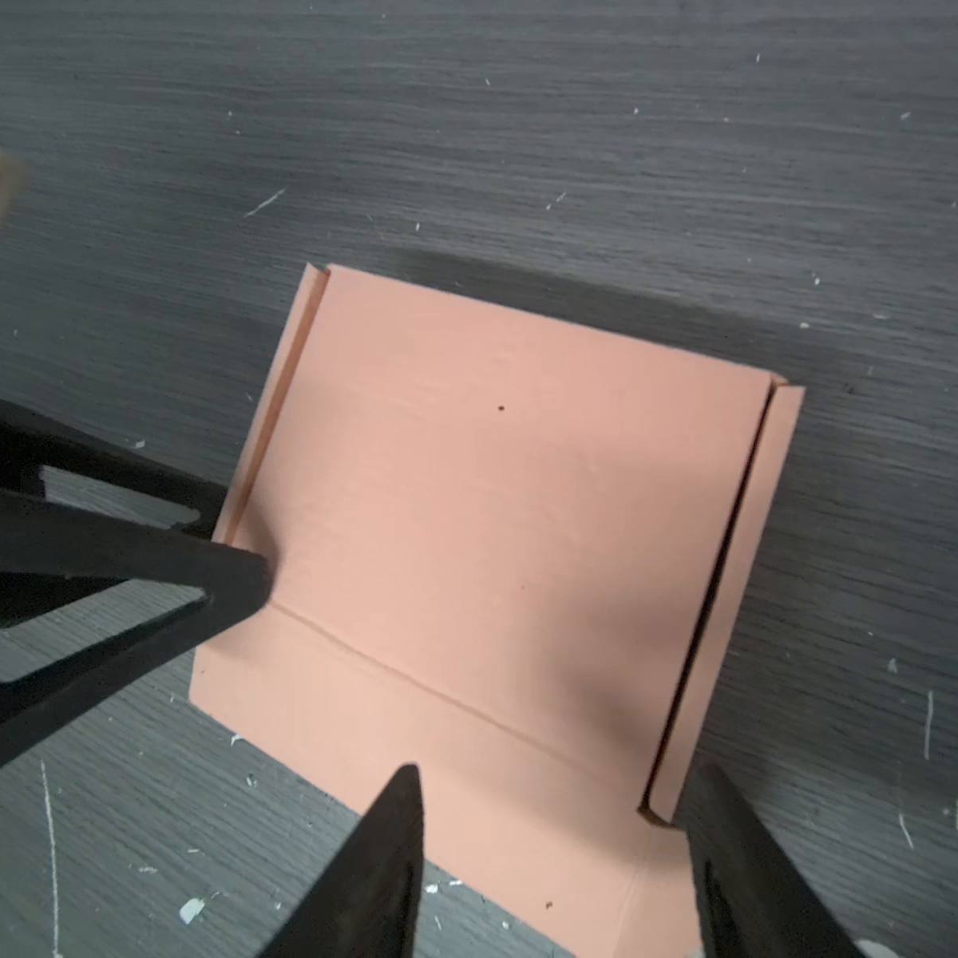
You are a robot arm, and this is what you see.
[request] I need to center on the orange box near (505, 480). Shift left or right?
[reply] left
[request] How far does the hand need to go straight ahead to be even with the orange box near (505, 480)? (Unit: inches)
[reply] 2.7 inches
